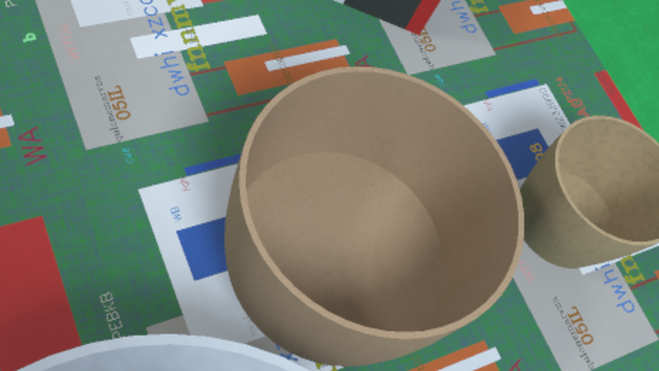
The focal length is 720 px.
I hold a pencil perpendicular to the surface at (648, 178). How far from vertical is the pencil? 84°
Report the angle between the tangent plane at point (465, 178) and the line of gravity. 2°
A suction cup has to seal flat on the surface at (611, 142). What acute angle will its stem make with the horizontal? 6°
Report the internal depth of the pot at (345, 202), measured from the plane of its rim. 5.5cm
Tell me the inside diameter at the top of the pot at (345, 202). 9.8cm
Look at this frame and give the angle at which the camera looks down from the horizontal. 59°
